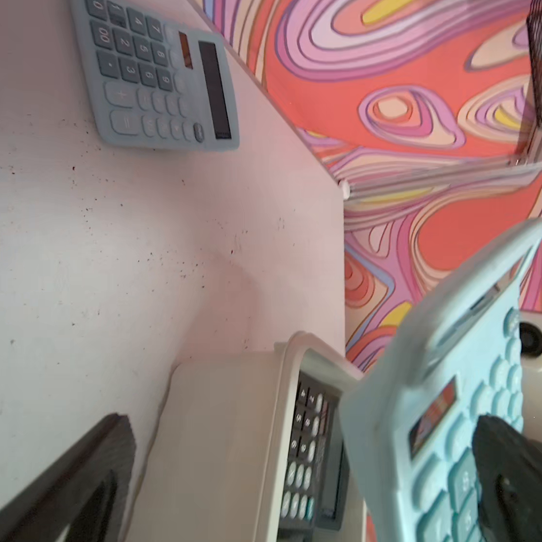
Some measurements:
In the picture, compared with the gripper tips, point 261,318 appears higher.
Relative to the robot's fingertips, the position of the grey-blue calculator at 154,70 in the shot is higher.
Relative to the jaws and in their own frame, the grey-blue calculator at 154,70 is 6 in left, 4 in up and 11 in forward.
